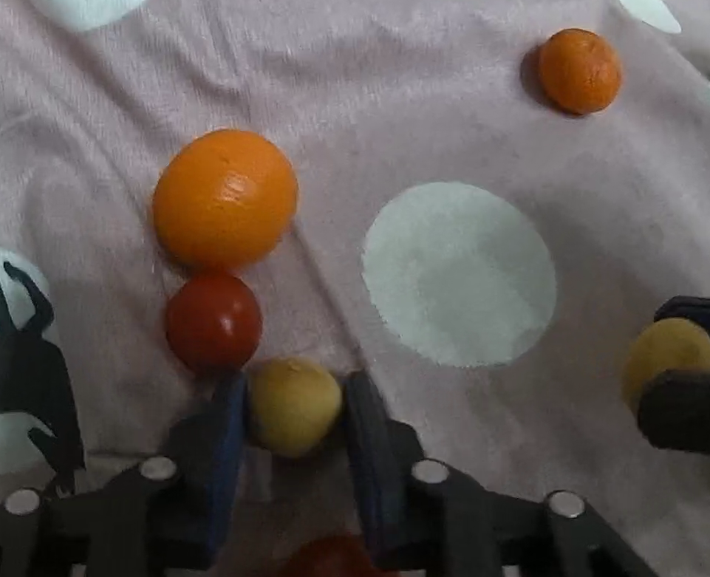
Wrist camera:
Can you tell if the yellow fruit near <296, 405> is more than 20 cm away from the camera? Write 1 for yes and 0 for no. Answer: 0
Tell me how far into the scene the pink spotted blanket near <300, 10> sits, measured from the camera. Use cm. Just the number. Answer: 15
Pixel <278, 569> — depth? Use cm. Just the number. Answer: 10
